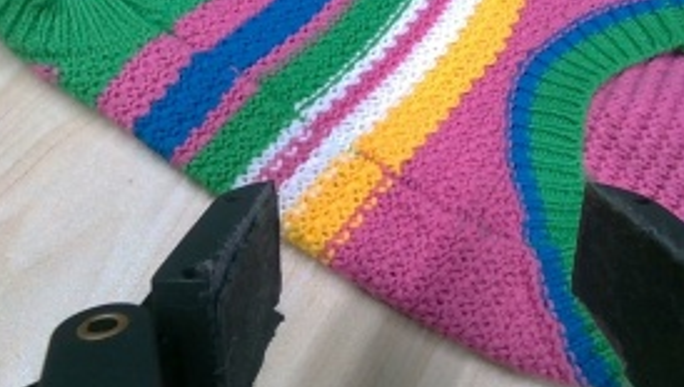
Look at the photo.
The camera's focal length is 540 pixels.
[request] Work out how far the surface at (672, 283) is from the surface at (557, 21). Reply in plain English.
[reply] Around 12.4 centimetres, point to point.
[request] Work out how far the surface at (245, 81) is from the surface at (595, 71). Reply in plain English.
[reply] Around 10.6 centimetres, point to point.
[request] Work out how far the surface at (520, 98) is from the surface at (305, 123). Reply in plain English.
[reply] Around 6.4 centimetres, point to point.
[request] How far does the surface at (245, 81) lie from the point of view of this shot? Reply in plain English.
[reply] The depth is 15.9 centimetres.
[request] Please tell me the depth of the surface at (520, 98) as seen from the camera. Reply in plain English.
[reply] Maybe 15.9 centimetres.
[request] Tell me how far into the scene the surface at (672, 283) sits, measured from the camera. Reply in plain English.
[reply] The depth is 7.1 centimetres.
